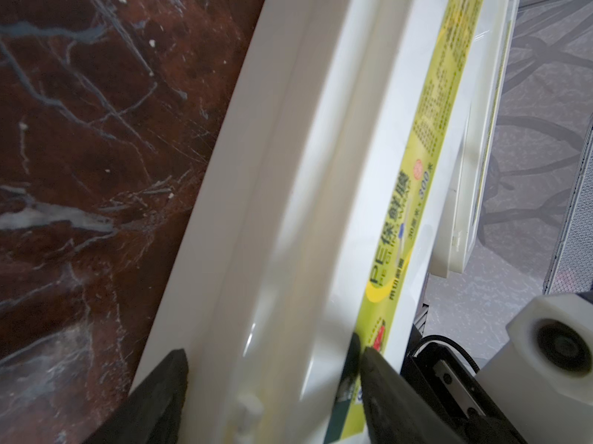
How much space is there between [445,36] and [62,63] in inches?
5.76

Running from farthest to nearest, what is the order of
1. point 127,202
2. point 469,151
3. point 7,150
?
point 469,151 → point 127,202 → point 7,150

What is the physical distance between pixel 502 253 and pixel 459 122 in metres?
0.676

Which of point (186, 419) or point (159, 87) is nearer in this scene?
point (186, 419)

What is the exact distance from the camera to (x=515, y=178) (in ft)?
2.119

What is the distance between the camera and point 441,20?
95 millimetres

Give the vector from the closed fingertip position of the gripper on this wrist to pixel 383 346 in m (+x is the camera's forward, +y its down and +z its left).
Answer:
(0.021, 0.002, -0.048)

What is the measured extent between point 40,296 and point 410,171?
0.149 meters

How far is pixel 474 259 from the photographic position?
696mm

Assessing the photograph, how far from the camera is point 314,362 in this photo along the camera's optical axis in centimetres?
8.0

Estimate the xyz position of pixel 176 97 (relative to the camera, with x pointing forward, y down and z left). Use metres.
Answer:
(0.112, -0.055, 0.057)

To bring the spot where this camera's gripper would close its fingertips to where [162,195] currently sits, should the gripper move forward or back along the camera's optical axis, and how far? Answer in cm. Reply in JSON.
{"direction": "forward", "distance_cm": 2.0}

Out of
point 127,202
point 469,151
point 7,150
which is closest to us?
point 7,150

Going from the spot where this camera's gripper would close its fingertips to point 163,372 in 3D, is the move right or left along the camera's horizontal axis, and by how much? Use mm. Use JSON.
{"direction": "left", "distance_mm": 33}

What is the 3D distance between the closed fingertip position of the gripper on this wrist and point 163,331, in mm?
53

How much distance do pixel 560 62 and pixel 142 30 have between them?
856 mm

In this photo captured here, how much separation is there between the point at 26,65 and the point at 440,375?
0.262 metres

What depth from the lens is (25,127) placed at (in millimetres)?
75

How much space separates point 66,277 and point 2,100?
61 millimetres

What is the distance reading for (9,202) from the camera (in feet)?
0.245

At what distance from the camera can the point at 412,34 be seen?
8.0 cm

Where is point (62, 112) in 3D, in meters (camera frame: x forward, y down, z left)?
(0.081, -0.037, 0.085)

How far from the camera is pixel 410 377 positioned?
0.199m

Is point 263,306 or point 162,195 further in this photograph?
point 162,195

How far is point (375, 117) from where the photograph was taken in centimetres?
7.6

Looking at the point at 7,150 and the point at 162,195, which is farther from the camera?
the point at 162,195

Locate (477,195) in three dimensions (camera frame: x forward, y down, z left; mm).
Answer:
(328, -31, -219)
